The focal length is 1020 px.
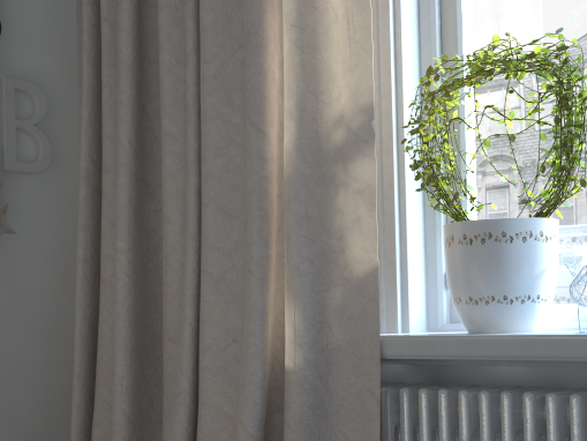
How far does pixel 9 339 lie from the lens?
256 centimetres

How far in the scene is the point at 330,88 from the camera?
202cm

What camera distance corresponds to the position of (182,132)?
2.25m

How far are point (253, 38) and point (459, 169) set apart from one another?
1.68ft

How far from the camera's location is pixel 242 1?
6.84ft

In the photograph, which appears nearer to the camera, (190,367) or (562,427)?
(562,427)

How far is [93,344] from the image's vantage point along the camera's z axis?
2.37 m

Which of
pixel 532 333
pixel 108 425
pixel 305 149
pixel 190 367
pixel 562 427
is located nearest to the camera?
pixel 562 427

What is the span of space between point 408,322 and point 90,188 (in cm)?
82

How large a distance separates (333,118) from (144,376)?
73 centimetres

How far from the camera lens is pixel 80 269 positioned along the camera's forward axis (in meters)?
2.37

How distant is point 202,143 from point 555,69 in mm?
719

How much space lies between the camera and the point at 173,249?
2.22 metres

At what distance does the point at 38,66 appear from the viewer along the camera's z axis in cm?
271

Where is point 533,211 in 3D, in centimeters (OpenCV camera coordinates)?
(44, -1, 192)

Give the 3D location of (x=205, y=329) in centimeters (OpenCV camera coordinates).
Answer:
(-18, 23, 211)

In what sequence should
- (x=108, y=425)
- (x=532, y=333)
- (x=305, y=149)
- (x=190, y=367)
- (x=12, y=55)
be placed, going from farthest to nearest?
(x=12, y=55) > (x=108, y=425) > (x=190, y=367) > (x=305, y=149) > (x=532, y=333)

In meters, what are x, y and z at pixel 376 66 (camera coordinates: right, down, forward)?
(0.17, -0.32, 2.19)

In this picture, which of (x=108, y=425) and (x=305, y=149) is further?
(x=108, y=425)

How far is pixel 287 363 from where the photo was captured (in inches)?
77.8

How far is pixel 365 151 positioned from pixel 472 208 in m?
0.26

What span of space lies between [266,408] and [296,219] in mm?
383
